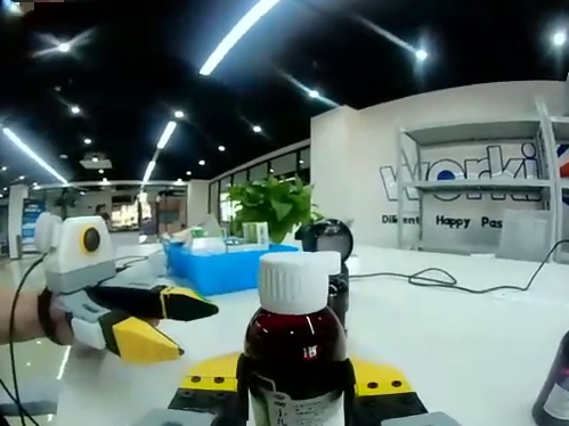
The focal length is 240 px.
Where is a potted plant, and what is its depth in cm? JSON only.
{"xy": [279, 203], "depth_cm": 74.7}
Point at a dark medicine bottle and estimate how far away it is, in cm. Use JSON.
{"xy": [295, 336], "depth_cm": 8.8}
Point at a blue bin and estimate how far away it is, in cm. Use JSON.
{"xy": [221, 273], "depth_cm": 42.1}
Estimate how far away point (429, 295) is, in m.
0.391
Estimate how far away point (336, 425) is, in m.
0.095
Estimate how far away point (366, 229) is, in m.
3.059
